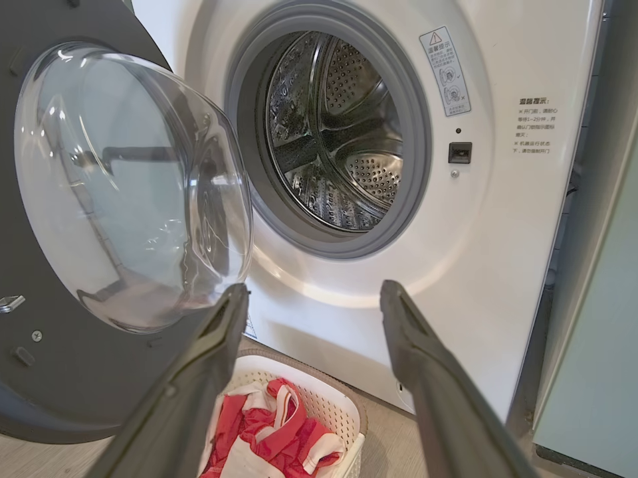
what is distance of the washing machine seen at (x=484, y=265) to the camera The depth is 36.8 centimeters.
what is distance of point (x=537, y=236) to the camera The depth is 32.3 centimeters.
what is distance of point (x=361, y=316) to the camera The depth is 52.4 centimeters.
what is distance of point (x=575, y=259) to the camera The depth is 33.4 centimeters.
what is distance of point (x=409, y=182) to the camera The depth is 38.8 centimeters.
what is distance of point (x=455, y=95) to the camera The depth is 32.1 centimeters.
